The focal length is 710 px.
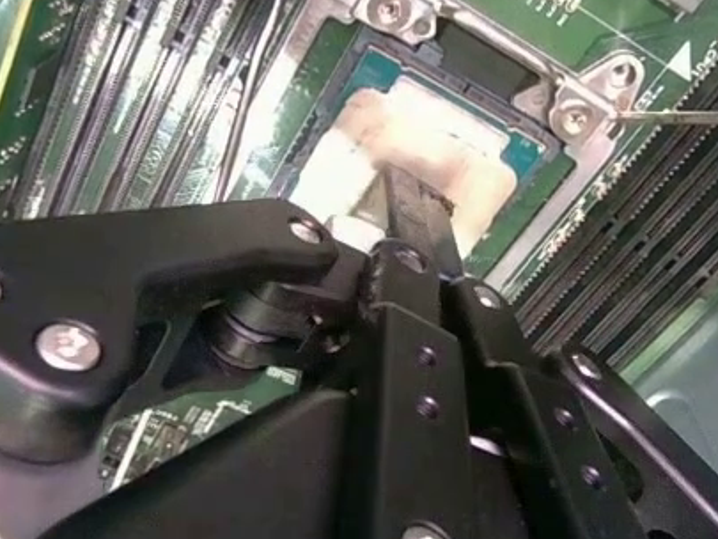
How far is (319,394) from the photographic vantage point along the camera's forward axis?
0.09 meters

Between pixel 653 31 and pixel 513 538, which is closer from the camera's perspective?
pixel 513 538

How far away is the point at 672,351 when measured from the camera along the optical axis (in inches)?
7.52

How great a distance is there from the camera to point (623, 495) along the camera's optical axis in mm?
89

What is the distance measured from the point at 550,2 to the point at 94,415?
12.1 centimetres

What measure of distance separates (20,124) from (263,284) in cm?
6.9

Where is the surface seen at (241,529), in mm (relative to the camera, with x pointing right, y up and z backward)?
(-11, -24, -67)

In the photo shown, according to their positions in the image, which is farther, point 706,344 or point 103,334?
point 706,344

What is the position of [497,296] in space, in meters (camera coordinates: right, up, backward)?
(0.027, -0.005, -0.137)

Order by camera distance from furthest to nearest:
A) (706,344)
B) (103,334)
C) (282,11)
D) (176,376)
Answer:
(706,344)
(282,11)
(176,376)
(103,334)

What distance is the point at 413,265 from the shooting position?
128 mm

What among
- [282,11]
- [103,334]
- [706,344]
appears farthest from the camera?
[706,344]

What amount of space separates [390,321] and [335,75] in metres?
0.07

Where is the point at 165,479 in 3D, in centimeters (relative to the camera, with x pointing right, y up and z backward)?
(-1.9, -2.0, -6.8)

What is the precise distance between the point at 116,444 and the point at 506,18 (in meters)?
0.16

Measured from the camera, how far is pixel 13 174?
6.00 inches

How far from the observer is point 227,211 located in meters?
0.11

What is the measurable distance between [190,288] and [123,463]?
143 millimetres

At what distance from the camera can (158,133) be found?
157mm

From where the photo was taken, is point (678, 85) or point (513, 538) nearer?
point (513, 538)

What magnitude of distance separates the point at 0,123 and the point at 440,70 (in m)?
0.09

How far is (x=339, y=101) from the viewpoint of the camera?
0.15 meters

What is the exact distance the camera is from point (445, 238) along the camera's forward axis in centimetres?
14.8
